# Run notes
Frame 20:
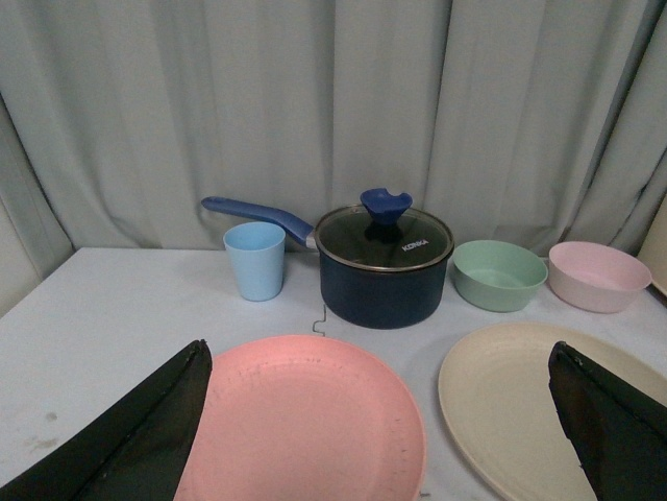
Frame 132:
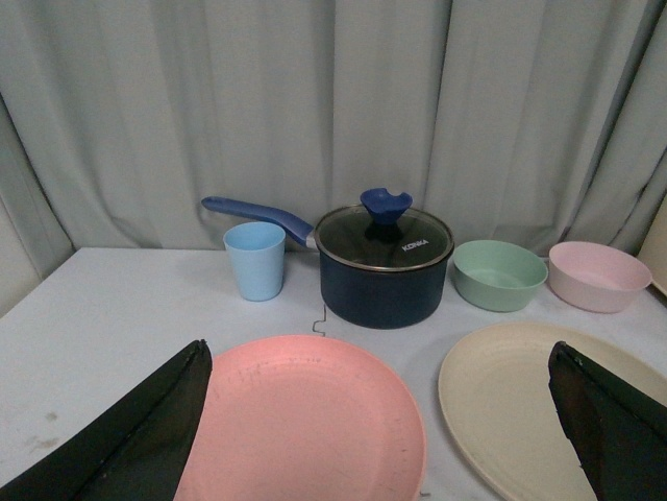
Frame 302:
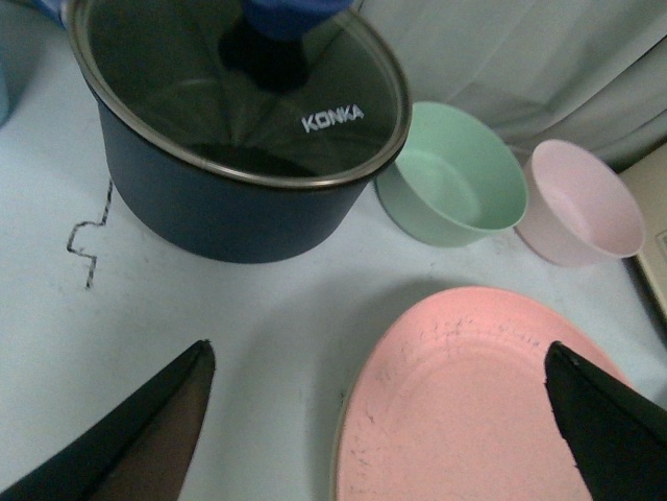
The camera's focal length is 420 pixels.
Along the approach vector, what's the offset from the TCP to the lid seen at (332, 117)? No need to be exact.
13 cm
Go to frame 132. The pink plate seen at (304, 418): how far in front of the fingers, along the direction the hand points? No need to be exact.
18 cm
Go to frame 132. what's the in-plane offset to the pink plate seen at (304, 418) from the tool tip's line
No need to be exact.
4 cm to the left, 25 cm down
